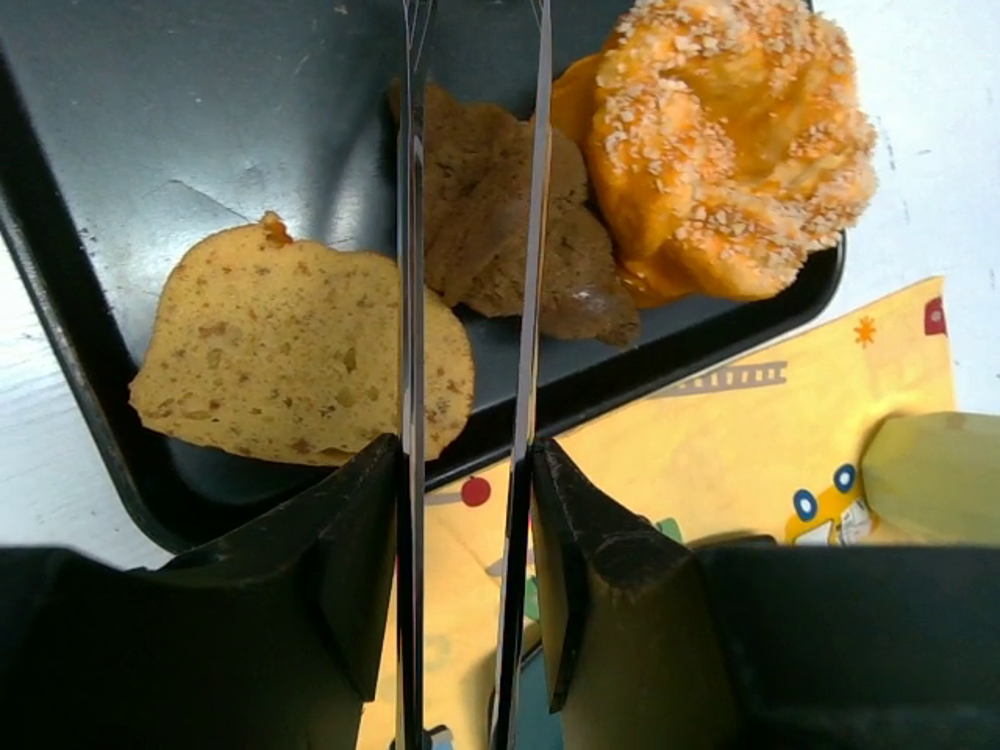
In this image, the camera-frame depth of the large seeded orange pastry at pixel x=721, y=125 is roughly 238 millimetres.
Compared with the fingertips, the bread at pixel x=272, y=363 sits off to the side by 67 millimetres to the left.
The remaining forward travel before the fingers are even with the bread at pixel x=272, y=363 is 52 millimetres.
